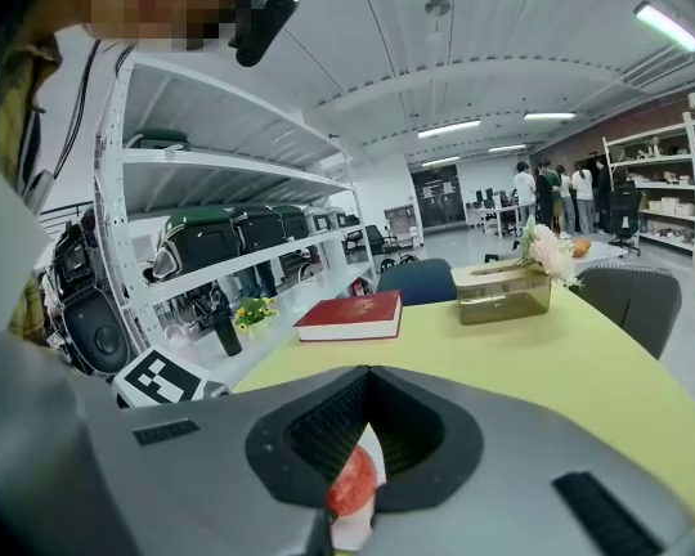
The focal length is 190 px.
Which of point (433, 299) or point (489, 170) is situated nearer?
point (433, 299)

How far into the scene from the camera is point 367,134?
11.841 feet

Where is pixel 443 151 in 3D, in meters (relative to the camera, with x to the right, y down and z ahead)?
(2.669, -3.648, 4.522)

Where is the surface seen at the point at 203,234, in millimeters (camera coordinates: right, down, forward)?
(-555, -160, 660)

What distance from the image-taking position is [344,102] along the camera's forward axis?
219.1cm

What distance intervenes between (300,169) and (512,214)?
200.90 inches

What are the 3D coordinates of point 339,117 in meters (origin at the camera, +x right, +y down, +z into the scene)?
(-0.208, -2.748, 2.773)

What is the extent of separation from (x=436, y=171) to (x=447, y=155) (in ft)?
2.012

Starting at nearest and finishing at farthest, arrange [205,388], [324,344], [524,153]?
[205,388] < [324,344] < [524,153]

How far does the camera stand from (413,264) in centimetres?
81.4

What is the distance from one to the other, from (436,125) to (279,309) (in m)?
4.840

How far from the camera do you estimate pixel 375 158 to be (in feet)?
15.832

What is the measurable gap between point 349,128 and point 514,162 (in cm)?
493.7

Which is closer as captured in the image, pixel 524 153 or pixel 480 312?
pixel 480 312

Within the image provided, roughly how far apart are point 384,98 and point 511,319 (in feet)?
11.551

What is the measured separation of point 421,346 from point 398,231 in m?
5.052

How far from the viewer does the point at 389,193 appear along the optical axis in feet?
16.231

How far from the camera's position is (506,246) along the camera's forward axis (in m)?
3.162

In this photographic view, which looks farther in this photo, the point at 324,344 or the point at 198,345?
the point at 198,345

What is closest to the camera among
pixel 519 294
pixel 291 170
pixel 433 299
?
pixel 519 294

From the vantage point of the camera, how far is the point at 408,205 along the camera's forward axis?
4.837 m

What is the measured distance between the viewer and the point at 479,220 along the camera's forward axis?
4630 mm

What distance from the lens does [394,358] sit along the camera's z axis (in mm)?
365
